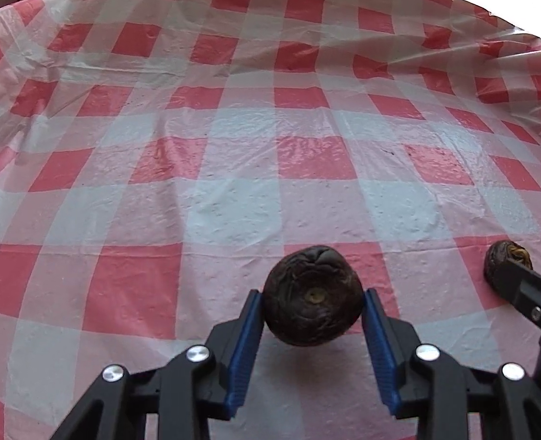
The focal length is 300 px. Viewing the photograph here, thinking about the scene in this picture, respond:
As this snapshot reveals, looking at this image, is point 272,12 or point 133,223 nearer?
point 133,223

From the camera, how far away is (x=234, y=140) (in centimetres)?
23.3

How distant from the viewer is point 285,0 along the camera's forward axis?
14.01 inches

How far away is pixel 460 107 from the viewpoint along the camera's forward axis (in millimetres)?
327

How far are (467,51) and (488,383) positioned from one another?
50.9cm

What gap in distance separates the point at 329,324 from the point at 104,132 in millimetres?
266

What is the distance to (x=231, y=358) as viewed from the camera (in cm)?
7.4

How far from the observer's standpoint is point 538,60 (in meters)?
0.279

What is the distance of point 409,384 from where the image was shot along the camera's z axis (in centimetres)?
6.0

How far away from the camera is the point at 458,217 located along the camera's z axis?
180 mm

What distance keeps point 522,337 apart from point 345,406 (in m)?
0.117

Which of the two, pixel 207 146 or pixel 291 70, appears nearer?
pixel 207 146

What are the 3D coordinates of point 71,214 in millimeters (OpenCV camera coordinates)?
(-145, -5, 178)

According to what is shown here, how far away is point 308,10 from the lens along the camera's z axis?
1.186 feet

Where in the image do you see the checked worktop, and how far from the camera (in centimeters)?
(315, 207), 18.3 centimeters

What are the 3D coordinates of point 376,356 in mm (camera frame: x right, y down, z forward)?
(33, 44, 83)

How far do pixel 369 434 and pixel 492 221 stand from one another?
0.178m

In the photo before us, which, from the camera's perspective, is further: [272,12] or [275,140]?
[272,12]
